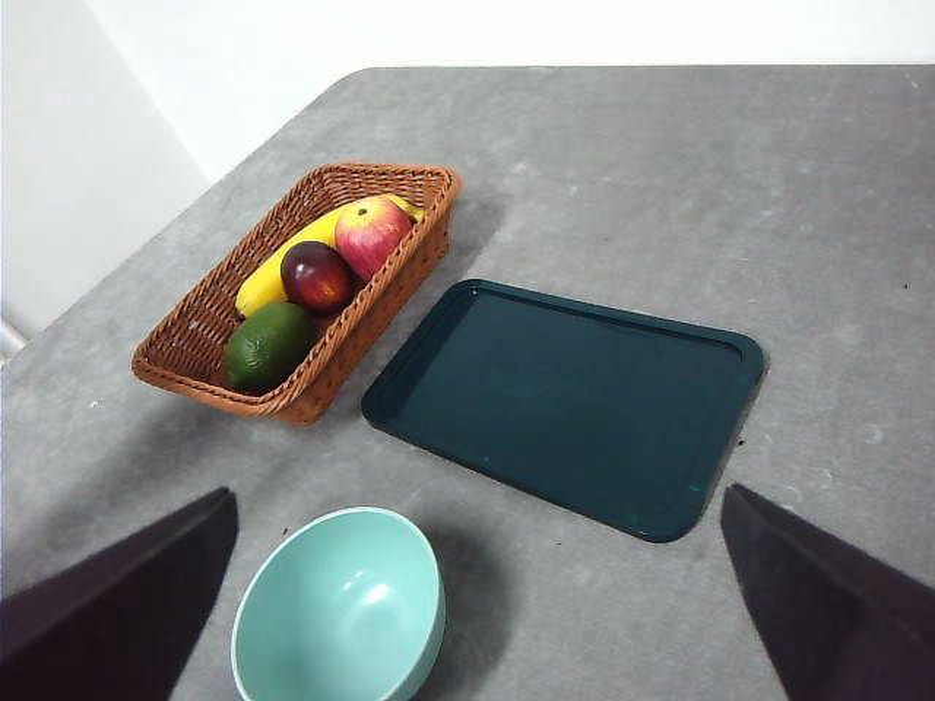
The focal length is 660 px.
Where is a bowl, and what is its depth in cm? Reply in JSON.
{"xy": [339, 621], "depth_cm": 40.4}
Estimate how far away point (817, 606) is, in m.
0.092
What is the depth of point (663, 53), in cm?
75.8
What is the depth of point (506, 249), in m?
0.614
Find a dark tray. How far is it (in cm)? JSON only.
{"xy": [602, 409], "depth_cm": 45.5}
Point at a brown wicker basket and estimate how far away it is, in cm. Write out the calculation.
Pixel: (180, 358)
Endpoints: (207, 403), (431, 165)
Span in pixels = sqrt((431 - 207)^2 + (403 - 165)^2) = 327 px
Real span: about 28.9 cm
Depth = focal length * real span / span in pixels = 660 * 28.9 / 327 = 58.3 cm
